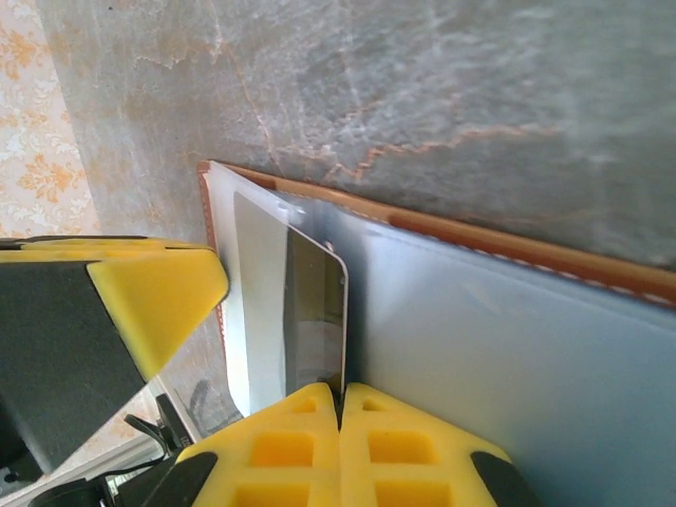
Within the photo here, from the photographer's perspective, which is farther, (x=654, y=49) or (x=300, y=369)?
(x=300, y=369)

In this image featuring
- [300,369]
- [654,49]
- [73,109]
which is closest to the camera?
[654,49]

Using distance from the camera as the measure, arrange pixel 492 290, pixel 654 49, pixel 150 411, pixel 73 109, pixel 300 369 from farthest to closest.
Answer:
1. pixel 150 411
2. pixel 73 109
3. pixel 300 369
4. pixel 492 290
5. pixel 654 49

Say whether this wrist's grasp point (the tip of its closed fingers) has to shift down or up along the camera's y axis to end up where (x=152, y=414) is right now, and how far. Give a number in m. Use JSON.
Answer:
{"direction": "down", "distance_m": 0.150}

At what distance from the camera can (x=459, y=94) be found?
0.060 m

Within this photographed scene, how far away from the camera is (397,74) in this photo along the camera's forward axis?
0.224ft

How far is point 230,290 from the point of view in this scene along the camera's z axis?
0.469 feet

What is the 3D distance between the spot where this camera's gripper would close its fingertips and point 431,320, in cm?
3.5

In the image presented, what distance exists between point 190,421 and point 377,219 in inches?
13.72

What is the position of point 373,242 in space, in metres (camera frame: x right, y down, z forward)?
(0.006, -0.001, 0.080)

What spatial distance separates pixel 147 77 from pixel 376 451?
0.176 meters

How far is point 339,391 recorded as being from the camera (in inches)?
3.66

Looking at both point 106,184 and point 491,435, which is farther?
point 106,184

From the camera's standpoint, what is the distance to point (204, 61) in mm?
126

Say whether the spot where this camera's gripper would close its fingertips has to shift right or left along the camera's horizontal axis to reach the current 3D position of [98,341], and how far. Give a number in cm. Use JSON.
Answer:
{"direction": "left", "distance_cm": 6.4}

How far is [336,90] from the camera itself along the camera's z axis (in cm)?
8.1

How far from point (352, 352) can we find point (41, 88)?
0.538 meters

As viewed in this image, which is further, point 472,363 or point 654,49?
point 472,363

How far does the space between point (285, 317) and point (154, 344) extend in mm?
38

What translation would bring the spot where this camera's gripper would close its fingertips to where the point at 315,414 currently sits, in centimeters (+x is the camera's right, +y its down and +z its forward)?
(-0.5, -0.5, -1.7)

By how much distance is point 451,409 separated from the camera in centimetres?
7.2

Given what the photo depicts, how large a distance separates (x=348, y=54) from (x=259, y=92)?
1.46 inches

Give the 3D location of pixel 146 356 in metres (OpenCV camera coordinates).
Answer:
(-0.053, 0.029, 0.112)

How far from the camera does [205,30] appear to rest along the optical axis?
119 millimetres

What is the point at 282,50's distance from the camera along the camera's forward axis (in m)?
0.092

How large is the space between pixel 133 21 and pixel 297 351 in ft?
0.507

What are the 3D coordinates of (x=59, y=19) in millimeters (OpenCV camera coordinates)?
(-210, -171, 304)
